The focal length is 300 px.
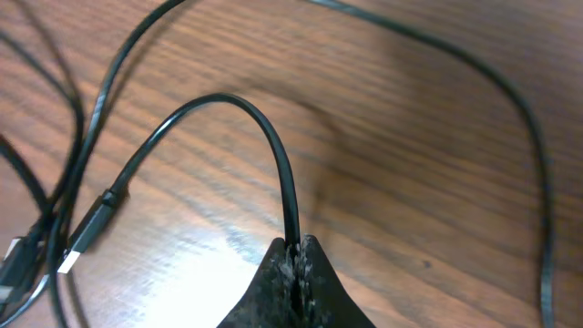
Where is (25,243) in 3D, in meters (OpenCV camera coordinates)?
(-0.142, 0.044, 0.158)

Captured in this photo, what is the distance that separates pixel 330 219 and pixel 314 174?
0.082 ft

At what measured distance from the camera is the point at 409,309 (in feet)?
0.494

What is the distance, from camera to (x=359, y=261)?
15.4 cm

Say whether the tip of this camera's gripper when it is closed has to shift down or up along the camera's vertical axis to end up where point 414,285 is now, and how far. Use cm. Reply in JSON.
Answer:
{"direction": "down", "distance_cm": 2.9}

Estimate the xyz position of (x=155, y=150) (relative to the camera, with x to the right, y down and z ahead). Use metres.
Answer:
(-0.075, -0.007, 0.165)

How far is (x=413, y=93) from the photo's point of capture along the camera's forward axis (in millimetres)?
161

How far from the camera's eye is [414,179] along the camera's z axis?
156 mm

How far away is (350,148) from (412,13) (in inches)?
3.32

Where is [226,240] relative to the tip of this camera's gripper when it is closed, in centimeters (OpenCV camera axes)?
(-3.3, 0.7, 6.4)

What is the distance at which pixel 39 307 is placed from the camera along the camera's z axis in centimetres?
16.0

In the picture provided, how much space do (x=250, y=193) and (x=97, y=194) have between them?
0.286 feet

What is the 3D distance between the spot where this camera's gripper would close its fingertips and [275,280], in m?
0.023

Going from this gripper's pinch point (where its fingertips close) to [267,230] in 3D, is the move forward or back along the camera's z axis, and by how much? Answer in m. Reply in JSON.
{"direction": "forward", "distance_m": 0.063}

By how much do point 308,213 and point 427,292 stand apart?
2.88 inches

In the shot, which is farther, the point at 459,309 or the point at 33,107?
the point at 33,107

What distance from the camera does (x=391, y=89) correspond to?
16.2cm

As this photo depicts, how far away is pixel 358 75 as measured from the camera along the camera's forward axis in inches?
6.43

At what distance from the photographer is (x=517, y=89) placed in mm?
158

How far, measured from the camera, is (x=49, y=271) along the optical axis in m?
0.162

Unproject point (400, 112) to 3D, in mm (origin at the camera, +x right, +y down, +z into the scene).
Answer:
(61, -27, 160)

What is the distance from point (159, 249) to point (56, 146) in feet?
0.281

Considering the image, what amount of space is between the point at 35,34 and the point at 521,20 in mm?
281
